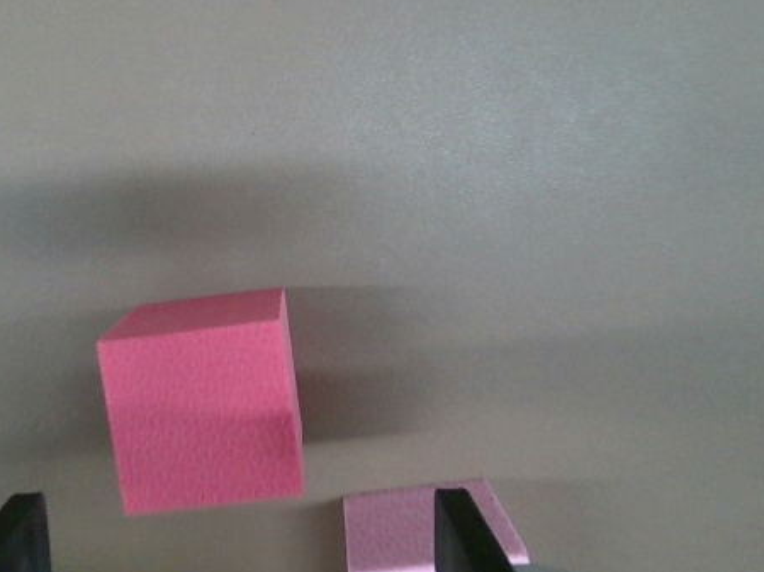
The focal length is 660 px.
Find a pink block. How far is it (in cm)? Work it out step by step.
Position in the image: (197, 372)
Endpoints: (109, 413), (296, 391)
Apparent span = √((296 - 109)² + (413 - 391)²) = 188 px
Real span ≈ 6.2 cm
Distance from the camera = focal length × real span / apparent span = 660 × 6.2 / 188 = 21.8 cm
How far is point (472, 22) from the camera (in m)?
0.244
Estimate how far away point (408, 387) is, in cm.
26.4
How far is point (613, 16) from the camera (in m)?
0.241
